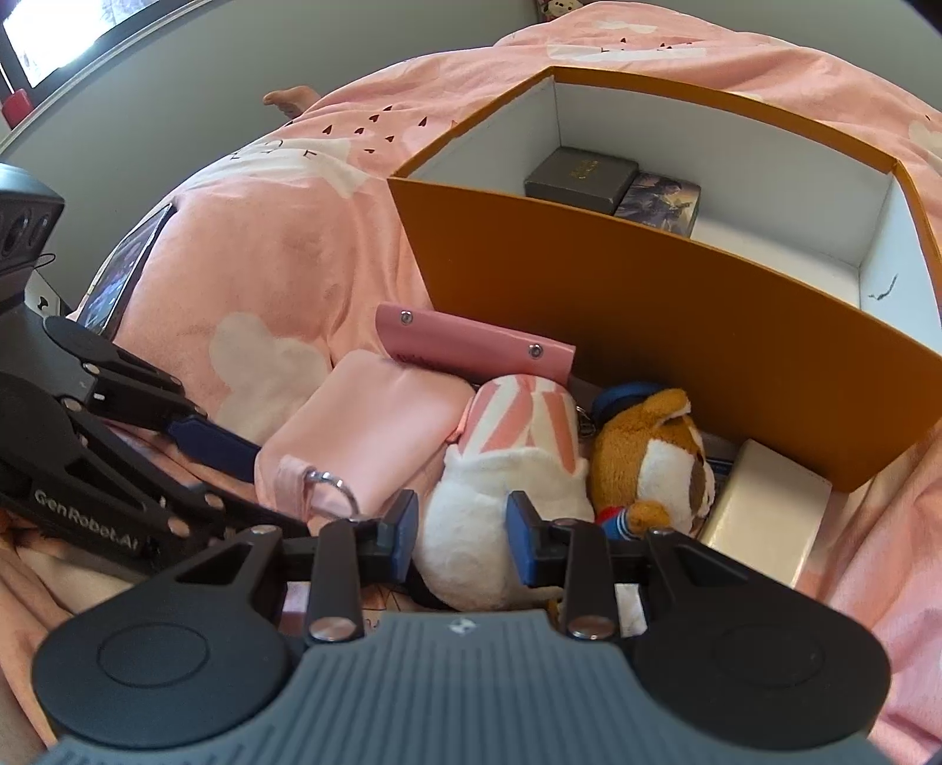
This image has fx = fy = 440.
**To bring the pink case at (478, 352) to the orange box at (793, 317), should the robot move it toward the left or the right side of the image?**
right

**To bring the dark case at (570, 176) to the orange box at (793, 317), is the motion to the right or to the left in the image?**
right

**When the pink case at (478, 352) is moved over to the dark case at (570, 176), does it end up farther from the camera or closer to it?**
farther

**Which way does the orange box at (793, 317) need to move relative to the camera to reach the dark case at (570, 176), farther or closer?**
farther

**Looking at the picture, is the pink case at (478, 352) down or up from the dark case at (570, 176)? Just say which.**
down

**When the dark case at (570, 176) is moved to the orange box at (793, 317), is the motion up or down in the image?**
down

